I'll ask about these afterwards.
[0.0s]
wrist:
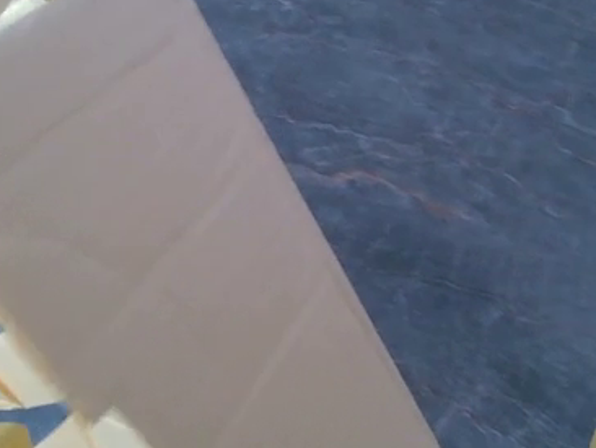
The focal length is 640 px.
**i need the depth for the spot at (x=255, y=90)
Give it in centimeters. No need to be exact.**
46 cm

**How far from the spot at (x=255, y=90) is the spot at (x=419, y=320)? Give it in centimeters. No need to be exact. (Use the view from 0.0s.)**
21 cm

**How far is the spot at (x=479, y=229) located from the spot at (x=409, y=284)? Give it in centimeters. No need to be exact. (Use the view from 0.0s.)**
5 cm

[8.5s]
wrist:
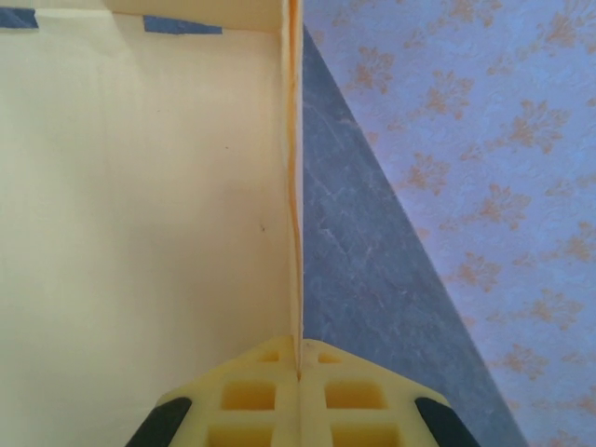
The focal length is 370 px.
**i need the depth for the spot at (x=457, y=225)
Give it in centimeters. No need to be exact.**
45 cm

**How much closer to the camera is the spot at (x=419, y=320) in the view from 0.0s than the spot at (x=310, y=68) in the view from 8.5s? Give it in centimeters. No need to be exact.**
5 cm

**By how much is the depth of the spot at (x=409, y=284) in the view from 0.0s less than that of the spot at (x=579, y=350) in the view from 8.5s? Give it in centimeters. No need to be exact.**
7 cm

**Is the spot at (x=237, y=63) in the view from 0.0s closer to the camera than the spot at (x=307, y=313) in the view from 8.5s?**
No

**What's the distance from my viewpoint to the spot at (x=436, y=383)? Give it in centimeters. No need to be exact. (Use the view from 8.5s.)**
39 cm

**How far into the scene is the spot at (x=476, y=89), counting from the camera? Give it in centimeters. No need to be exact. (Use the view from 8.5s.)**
38 cm

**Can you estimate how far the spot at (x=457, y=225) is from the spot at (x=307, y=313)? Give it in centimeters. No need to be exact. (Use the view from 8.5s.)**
26 cm

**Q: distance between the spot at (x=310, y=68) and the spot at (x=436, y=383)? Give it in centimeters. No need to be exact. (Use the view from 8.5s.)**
37 cm

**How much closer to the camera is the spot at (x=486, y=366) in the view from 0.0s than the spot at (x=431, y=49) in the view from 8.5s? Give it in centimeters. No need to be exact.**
5 cm

